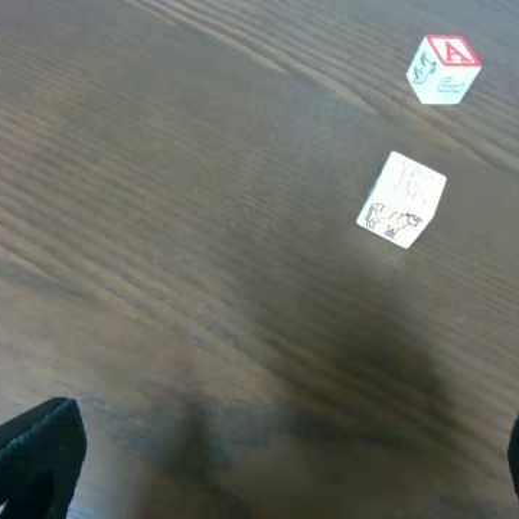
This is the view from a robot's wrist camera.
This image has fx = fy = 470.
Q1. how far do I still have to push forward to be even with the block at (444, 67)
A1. 23.2 centimeters.

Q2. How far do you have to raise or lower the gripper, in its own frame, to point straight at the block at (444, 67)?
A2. 5.3 centimeters up.

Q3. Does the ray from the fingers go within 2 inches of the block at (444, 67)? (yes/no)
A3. No.

